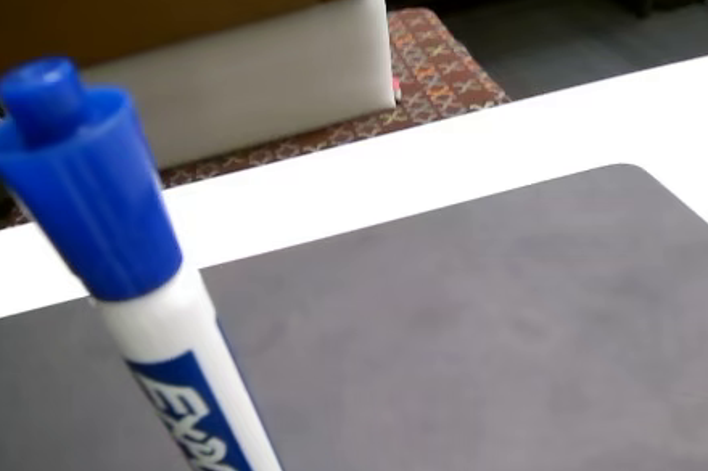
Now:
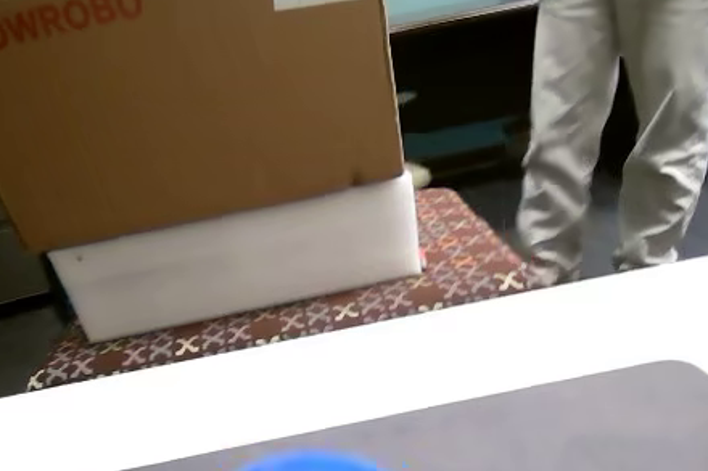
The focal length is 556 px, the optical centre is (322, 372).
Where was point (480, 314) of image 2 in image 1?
[441, 131]
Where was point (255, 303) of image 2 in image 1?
[224, 145]
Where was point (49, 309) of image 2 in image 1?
hidden
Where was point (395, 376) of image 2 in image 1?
[358, 195]
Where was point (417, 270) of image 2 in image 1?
[391, 103]
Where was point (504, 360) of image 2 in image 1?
[463, 174]
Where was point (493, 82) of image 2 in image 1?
out of view
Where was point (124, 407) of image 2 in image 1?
hidden
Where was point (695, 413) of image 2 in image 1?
[633, 210]
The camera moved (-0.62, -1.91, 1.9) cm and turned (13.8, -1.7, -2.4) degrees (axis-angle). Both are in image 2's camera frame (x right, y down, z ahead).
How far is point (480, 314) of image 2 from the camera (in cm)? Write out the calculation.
Match in image 1: (441, 131)
Lens distortion: small
Without the rotation = (441, 131) rotated by (-13.8, 1.7, 2.4) degrees = (456, 282)
Parallax in y = 282 - 314 = -32 px
Pixels from centre = 282 - 372 = -90 px
Depth = (focal length * move down - pixels from centre * move ahead) / parallax = (556 * (-1.91) - (-90) * 1.9) / (-32) = (-1061.96 - (-171)) / (-32) = -890.96 / (-32) = 27.8 cm
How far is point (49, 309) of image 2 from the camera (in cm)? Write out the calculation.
Match in image 1: hidden, so can't triangulate
Depth: about 218.8 cm
